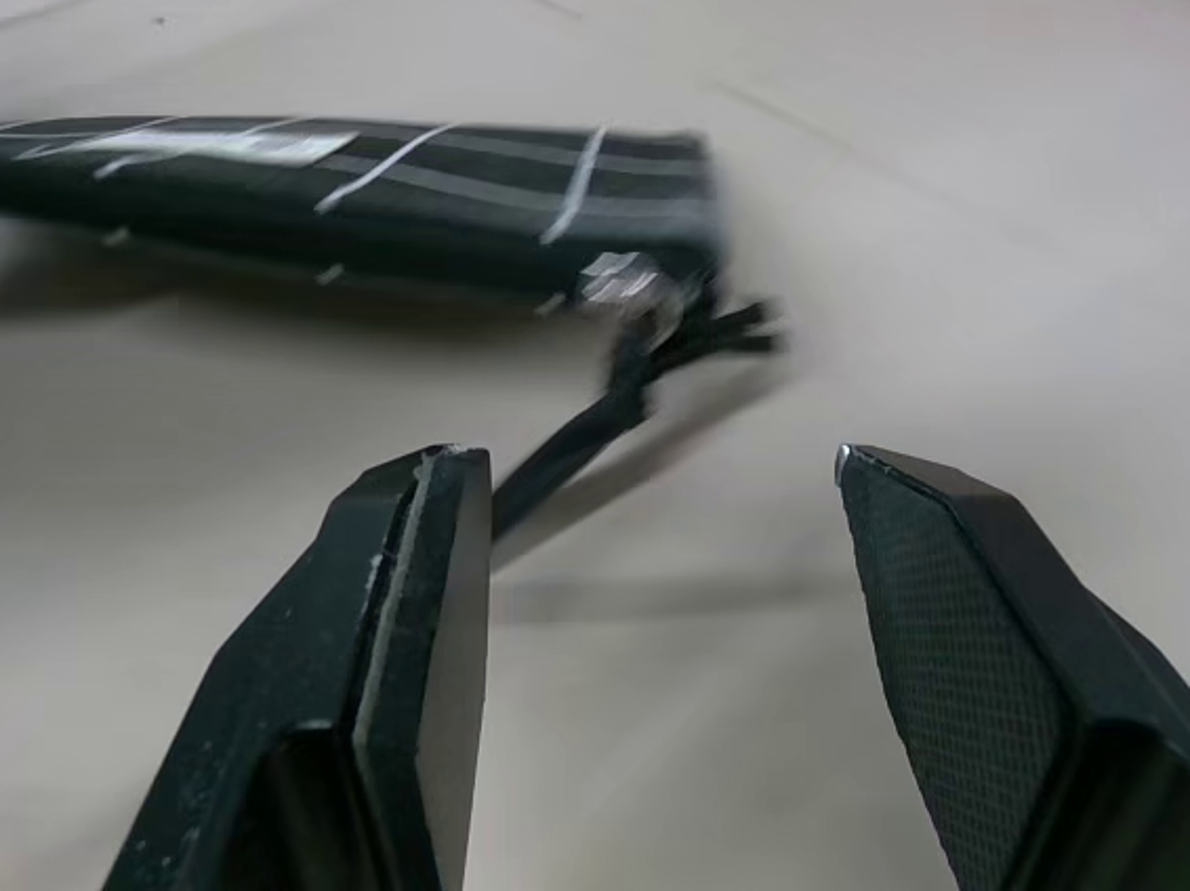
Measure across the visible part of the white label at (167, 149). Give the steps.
True size ≈ 6.1 cm
Endpoints: (68, 149), (339, 149)
Apparent size = 339 - 68 = 271 px
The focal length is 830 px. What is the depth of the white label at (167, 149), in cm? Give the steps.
Distance from the camera = focal length · true size / apparent size = 830 · 6.1 / 271 = 18.7 cm
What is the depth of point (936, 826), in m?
0.08
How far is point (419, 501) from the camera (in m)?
0.08
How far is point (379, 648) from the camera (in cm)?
6.1
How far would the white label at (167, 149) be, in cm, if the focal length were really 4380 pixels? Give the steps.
Distance from the camera = focal length · true size / apparent size = 4380 · 6.1 / 271 = 98.6 cm
